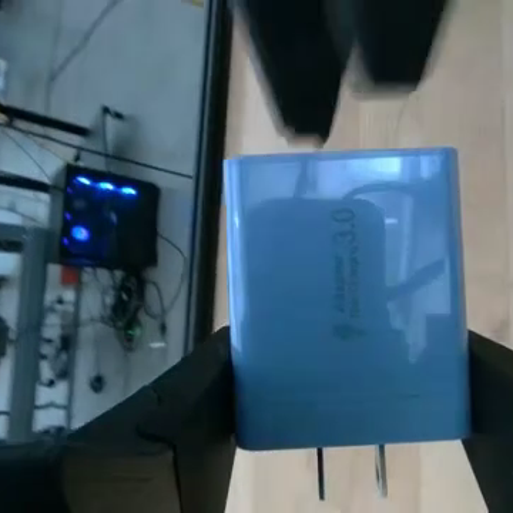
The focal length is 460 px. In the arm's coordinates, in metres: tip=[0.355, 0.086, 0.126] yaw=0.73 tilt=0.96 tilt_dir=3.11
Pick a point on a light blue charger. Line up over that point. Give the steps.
Light blue charger: at (346, 291)
Where the gripper would land: (341, 341)
Gap right in the picture ≈ 0.019 m
Gap up in the picture ≈ 0.007 m
Picture right, in the arm's axes = (cos(yaw), sin(yaw)) = (cos(0.73), sin(0.73)) = (0.745, 0.667)
Picture up, in the arm's axes = (-sin(yaw), cos(yaw)) = (-0.667, 0.745)
Move = gap right * picture right + gap up * picture up = 0.019 * (0.745, 0.667) + 0.007 * (-0.667, 0.745) = (0.009, 0.018) m
New position = tip + move = (0.355, 0.086) + (0.009, 0.018) = (0.364, 0.104) m
Distance to move = sqrt(0.009^2 + 0.018^2) = 0.02012 m
Lined up before moving (within 0.02 m)? 0.02012 >= 0.02, so no
